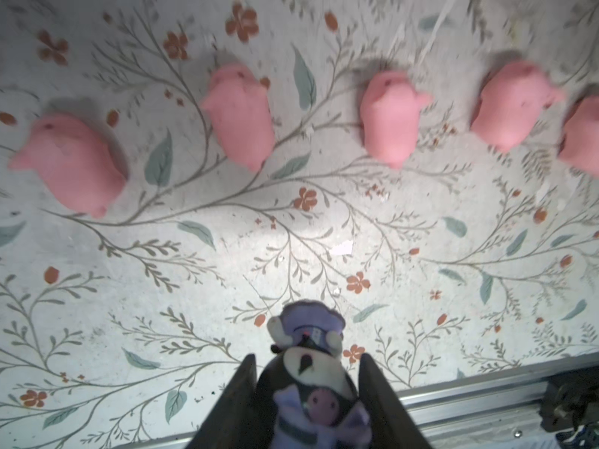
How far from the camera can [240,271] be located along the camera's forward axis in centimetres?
17.6

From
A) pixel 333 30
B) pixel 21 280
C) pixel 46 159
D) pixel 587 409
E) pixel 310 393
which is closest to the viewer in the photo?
pixel 310 393

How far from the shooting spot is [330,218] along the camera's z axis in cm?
17.3

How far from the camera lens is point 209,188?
157 millimetres

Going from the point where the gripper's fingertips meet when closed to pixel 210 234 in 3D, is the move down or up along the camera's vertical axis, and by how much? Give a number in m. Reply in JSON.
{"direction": "up", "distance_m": 0.045}

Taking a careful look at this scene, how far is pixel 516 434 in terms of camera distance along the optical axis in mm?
271

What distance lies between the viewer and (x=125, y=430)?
8.08 inches

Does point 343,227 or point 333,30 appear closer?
point 333,30

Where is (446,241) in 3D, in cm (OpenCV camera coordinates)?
(11.3, 1.2, 19.0)

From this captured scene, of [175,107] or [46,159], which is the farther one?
[175,107]

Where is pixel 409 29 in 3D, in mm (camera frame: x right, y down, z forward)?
(64, -105, 144)

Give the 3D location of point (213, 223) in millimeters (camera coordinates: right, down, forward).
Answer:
(-55, 0, 164)

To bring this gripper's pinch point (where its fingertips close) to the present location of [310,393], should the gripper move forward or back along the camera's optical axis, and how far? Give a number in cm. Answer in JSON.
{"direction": "back", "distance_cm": 1.7}

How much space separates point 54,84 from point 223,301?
0.480 ft

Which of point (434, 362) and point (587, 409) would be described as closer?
point (434, 362)

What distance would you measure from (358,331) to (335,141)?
0.14 m

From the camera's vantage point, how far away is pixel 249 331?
0.630ft

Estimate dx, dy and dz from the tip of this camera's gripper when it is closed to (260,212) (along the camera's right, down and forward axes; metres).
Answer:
(-0.027, -0.058, 0.071)

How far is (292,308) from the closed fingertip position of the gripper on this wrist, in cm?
2.5

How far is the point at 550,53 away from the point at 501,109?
61 millimetres

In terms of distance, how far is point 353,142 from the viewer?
0.16 metres

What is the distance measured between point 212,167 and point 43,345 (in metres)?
0.16

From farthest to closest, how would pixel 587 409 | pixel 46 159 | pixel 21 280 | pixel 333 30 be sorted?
pixel 587 409 > pixel 21 280 > pixel 333 30 > pixel 46 159

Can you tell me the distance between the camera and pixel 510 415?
0.865 feet

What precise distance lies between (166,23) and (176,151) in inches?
2.33

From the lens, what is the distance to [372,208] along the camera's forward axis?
17.4 centimetres

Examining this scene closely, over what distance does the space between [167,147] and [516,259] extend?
271 millimetres
